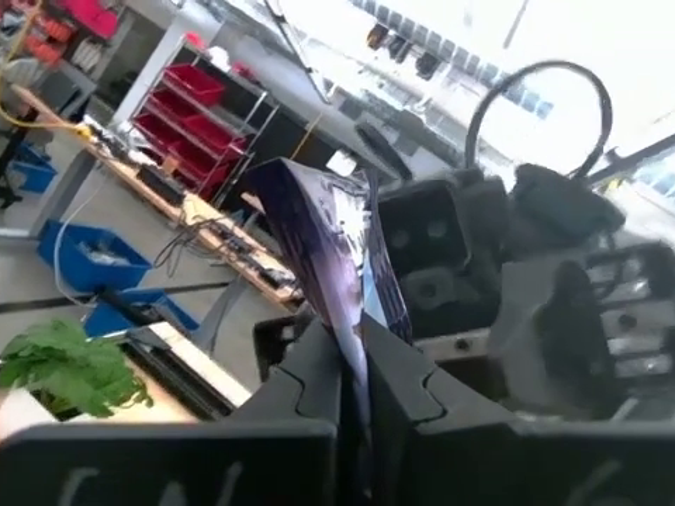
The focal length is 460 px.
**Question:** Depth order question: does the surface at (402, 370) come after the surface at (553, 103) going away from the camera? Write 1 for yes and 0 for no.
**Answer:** 0

